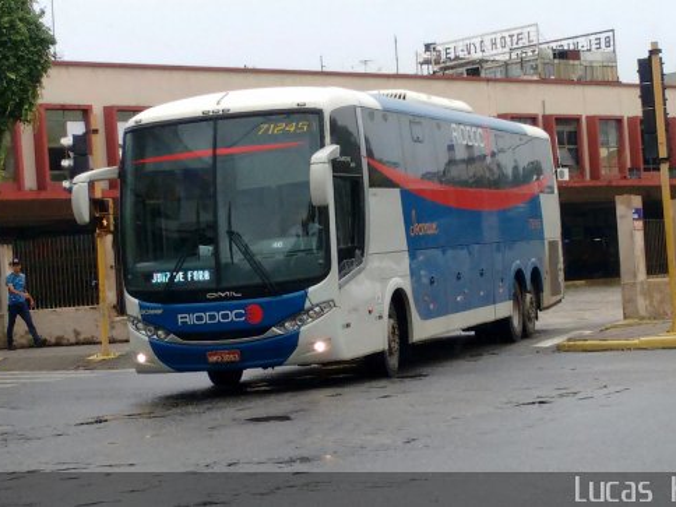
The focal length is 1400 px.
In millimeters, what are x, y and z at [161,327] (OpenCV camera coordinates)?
(-2044, 856, 16147)

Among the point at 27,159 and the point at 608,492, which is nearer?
the point at 608,492

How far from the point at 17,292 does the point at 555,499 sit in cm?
2090

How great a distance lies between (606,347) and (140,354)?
6.85 meters

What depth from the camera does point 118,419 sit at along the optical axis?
14370 millimetres

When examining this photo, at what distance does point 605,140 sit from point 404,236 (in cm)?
3856

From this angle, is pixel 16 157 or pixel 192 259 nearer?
pixel 192 259

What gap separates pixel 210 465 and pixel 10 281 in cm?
1811

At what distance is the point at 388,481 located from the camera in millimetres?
9208

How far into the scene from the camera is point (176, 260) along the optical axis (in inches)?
630

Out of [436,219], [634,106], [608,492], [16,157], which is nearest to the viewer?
[608,492]

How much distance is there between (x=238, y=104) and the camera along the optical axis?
1619cm

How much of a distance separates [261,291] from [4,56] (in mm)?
14205

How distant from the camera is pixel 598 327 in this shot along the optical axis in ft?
86.4

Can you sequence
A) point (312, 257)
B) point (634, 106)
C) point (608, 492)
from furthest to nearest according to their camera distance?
point (634, 106) → point (312, 257) → point (608, 492)

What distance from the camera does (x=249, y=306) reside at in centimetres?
1571

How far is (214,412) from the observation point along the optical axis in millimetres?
14524

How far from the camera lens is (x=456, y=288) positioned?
20055 millimetres

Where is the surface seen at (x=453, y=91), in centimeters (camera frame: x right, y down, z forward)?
(420, -591, 5103)

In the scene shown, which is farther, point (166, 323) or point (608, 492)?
point (166, 323)

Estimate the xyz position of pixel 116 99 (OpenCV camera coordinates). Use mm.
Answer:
(-6571, -4561, 41418)

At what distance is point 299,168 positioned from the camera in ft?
51.9

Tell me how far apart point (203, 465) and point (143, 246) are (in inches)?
241
